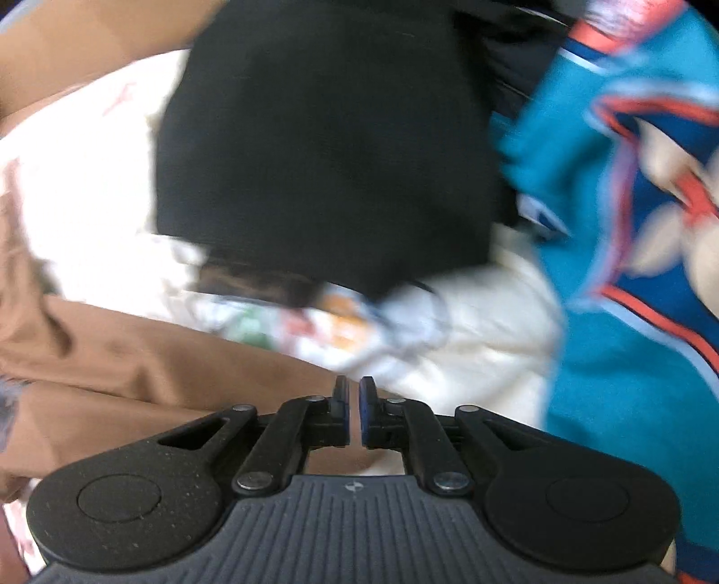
Query: dist the teal jersey at (629,224) to the brown shirt at (134,359)? I need it in metres.
Result: 0.357 m
Query: dist the black garment at (324,148) to point (579,307)? I need it in metres.
Result: 0.212 m
Query: dist point (366,520) to point (589,308)? I need it in metres.
Result: 0.220 m
Query: dist point (89,218) to point (180,527)? I need it in metres.
Result: 0.354 m
Query: dist point (191,134) to point (407,101)? I need it in metres.
Result: 0.163 m
Query: Give me the depth of the black garment at (324,148). I need it in metres.
Result: 0.199 m
